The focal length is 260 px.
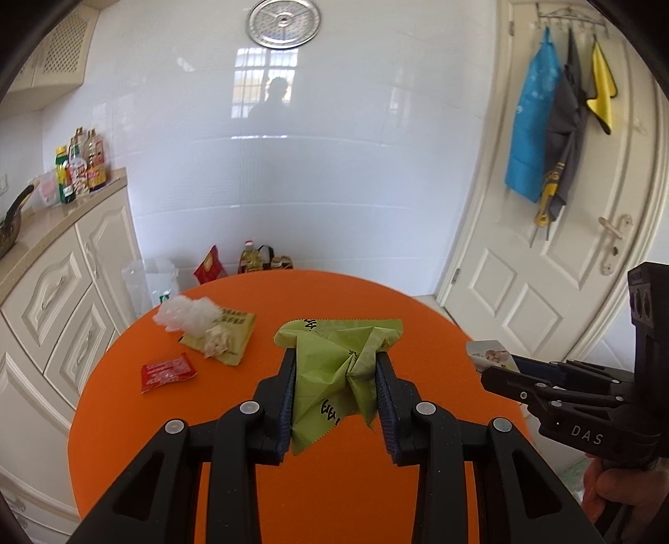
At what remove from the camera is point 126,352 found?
0.766 ft

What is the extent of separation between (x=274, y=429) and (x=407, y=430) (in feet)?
0.130

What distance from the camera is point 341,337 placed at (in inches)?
4.64

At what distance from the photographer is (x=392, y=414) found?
0.072 m

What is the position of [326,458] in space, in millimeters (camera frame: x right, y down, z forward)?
(-6, 158, 188)

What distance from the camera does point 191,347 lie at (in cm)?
26.3

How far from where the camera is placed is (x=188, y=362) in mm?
247

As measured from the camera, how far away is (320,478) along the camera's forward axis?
0.172m

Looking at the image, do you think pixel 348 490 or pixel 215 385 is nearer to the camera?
pixel 348 490

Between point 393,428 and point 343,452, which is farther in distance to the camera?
point 343,452

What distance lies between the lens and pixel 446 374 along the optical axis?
27.1 centimetres

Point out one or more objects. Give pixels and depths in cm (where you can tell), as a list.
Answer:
- red sachet (167, 370): 23.2 cm
- crumpled green wrapper (335, 368): 10.7 cm
- round orange table (335, 494): 16.0 cm
- clear plastic wad (186, 314)
- white door (544, 251)
- oil bottle (251, 257)

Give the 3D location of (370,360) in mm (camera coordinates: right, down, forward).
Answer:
(16, 35, 106)

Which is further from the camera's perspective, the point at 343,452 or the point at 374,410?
the point at 343,452

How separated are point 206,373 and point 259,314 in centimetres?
10.6

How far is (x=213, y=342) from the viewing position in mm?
266

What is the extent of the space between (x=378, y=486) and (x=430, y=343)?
0.192m

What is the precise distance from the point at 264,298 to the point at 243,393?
14.8cm
